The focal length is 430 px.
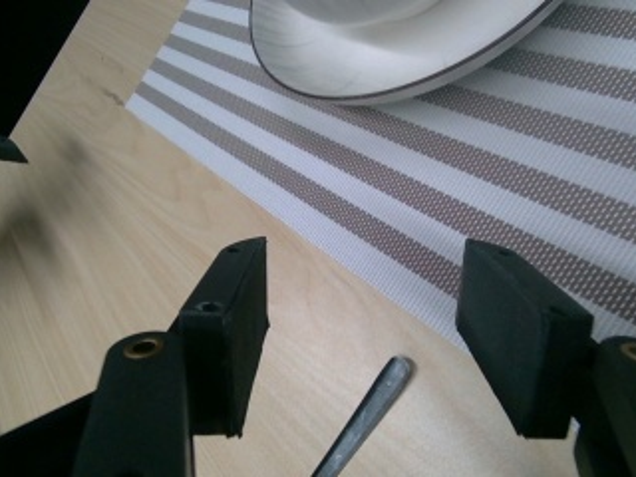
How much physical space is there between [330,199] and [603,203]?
111 mm

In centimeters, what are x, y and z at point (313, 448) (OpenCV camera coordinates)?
(-0.2, 8.6, 17.6)

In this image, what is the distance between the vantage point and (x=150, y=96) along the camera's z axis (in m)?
0.341

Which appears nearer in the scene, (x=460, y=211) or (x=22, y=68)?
(x=460, y=211)

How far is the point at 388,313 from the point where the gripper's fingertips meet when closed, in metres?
0.070

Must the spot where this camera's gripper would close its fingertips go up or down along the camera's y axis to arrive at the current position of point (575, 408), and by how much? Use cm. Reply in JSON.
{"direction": "down", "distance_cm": 2.2}

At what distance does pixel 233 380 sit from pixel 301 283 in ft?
0.428

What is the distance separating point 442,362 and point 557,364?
9.2 centimetres

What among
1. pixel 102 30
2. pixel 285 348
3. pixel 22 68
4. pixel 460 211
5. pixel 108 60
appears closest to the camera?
pixel 460 211

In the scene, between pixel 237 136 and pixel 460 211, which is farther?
pixel 237 136

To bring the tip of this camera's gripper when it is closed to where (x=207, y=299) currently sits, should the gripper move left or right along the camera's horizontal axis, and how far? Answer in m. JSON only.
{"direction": "left", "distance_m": 0.029}

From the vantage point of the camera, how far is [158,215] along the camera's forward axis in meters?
0.286

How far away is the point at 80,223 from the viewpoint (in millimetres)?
340

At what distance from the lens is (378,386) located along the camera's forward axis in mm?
166

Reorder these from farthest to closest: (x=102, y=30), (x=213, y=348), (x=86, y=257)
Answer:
1. (x=102, y=30)
2. (x=86, y=257)
3. (x=213, y=348)

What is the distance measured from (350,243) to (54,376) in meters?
0.239

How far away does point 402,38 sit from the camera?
0.670 ft

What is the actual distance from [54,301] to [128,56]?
22.0cm

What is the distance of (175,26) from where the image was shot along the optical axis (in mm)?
352

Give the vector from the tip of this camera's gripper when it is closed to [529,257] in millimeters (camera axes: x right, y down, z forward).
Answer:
(65, 0, 39)

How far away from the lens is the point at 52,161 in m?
0.407

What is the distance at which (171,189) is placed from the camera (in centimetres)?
28.6

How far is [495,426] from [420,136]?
4.71 inches

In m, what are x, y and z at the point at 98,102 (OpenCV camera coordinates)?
(-0.199, -0.124, 0.392)

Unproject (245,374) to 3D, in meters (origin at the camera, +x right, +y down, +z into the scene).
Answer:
(-0.014, 0.026, 0.082)

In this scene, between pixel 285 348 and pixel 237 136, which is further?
pixel 237 136

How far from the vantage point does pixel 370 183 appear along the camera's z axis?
19.9 cm
